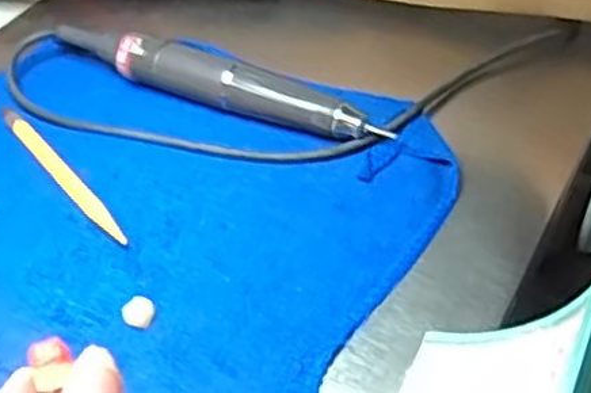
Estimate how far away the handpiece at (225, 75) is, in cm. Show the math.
Opposite edges: (57, 26), (392, 139)
Actual size across the view ≈ 19.2 cm
Size in the image = sqrt((392 - 57)^2 + (139 - 26)^2) = 354 px
Focal length ≈ 830 px
Depth = focal length * actual size / size in the image = 830 * 19.2 / 354 = 45.0 cm
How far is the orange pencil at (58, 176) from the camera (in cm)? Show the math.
Opposite edges: (4, 109), (126, 245)
Actual size across the view ≈ 9.1 cm
Size in the image = sqrt((126 - 4)^2 + (245 - 109)^2) = 183 px
Depth = focal length * actual size / size in the image = 830 * 9.1 / 183 = 41.3 cm
